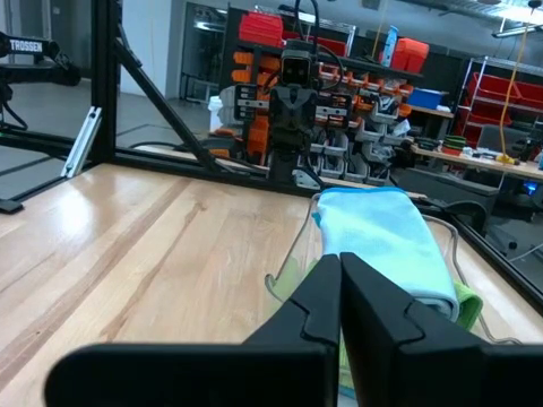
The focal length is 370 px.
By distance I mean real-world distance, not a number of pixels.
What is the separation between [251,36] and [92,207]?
2.228 metres

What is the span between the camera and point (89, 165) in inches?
28.32

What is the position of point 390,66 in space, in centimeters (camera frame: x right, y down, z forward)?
(75.9, -87.2, 227.0)

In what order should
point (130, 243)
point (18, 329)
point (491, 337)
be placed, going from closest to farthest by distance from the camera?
point (18, 329)
point (491, 337)
point (130, 243)

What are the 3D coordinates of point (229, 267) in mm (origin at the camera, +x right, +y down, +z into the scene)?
(-51, 79, 457)

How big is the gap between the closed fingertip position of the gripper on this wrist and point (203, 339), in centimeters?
26.1

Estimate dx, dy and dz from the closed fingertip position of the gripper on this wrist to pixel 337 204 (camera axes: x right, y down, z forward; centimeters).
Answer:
(4.9, -1.8, 26.5)

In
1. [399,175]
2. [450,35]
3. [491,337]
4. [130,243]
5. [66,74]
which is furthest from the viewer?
[450,35]

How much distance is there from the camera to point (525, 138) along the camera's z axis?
2570 millimetres

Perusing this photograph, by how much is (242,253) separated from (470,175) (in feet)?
7.544

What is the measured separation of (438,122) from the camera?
3478mm

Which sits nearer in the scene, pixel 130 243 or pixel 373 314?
pixel 373 314

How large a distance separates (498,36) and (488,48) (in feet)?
0.559

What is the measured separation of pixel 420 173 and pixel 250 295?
74.93 inches

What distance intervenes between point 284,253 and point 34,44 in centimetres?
67.1

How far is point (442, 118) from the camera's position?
3.441 meters

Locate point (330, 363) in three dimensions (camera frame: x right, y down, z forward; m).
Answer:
(0.006, 0.016, 0.037)

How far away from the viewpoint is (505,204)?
2492mm

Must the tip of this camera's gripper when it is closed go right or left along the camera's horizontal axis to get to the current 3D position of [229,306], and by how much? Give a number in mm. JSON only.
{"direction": "left", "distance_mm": 63}

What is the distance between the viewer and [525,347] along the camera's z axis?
1.30 inches

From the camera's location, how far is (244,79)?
2604mm

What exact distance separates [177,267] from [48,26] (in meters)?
5.774

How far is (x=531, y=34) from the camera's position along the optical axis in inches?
176.35

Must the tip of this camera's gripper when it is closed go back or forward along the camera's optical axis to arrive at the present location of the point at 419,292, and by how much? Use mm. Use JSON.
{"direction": "forward", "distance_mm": 145}

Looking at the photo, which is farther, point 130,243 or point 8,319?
point 130,243

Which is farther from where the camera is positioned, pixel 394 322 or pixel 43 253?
pixel 43 253

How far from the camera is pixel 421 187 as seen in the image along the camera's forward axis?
80.98 inches
